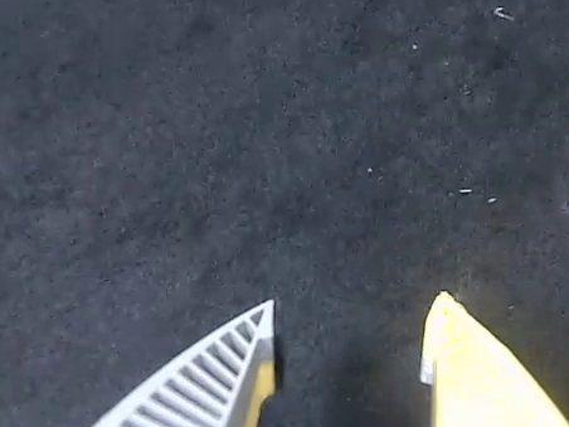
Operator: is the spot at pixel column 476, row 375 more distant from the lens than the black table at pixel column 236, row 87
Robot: no
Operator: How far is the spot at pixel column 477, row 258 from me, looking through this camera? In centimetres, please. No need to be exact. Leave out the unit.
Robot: 15
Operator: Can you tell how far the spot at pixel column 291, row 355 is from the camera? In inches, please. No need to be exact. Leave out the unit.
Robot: 6
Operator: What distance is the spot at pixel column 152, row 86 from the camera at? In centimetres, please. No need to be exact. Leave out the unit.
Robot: 18
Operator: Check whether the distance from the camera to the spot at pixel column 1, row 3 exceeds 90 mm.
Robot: yes
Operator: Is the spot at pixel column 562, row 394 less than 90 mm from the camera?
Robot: no
